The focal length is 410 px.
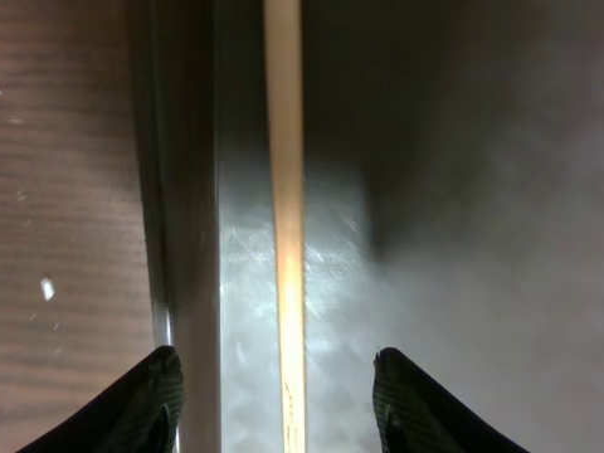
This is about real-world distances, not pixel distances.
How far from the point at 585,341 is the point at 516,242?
0.045 m

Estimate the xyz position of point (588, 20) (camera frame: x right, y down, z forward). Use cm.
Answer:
(6.1, -4.4, 9.1)

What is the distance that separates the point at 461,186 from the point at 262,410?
0.095 meters

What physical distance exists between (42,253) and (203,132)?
0.195 feet

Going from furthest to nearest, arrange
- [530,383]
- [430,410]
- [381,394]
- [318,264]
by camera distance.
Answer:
[530,383] > [318,264] > [381,394] > [430,410]

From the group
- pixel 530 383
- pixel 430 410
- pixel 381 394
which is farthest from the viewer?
pixel 530 383

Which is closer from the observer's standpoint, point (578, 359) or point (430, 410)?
point (430, 410)

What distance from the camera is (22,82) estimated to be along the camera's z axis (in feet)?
0.298

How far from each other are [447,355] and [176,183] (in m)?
0.096

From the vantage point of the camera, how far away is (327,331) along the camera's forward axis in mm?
124

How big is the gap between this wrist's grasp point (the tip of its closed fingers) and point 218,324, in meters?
0.032

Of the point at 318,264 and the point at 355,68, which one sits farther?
the point at 318,264

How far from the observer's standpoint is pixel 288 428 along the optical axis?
0.141 metres

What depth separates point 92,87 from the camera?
0.092 metres

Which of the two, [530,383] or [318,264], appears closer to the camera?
[318,264]

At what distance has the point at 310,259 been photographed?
0.370ft

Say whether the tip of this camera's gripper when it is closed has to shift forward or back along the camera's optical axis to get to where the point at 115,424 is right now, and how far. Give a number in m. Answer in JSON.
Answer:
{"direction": "back", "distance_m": 0.033}

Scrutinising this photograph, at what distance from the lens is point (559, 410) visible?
0.142 meters

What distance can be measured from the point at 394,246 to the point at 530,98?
0.047 metres

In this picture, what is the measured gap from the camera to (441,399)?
0.232ft

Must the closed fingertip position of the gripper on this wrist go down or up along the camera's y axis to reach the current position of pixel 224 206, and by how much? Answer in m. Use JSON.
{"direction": "up", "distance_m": 0.039}

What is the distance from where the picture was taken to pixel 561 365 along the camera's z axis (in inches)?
5.24

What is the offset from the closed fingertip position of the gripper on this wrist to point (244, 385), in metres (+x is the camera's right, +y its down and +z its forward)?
(-0.011, 0.018, 0.037)

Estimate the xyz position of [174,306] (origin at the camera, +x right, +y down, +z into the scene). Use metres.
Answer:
(-0.037, 0.023, 0.116)

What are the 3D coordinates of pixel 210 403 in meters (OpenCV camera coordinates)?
(-0.030, 0.059, 0.133)

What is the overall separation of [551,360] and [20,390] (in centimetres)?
17.4

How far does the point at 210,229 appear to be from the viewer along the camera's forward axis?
0.108 metres
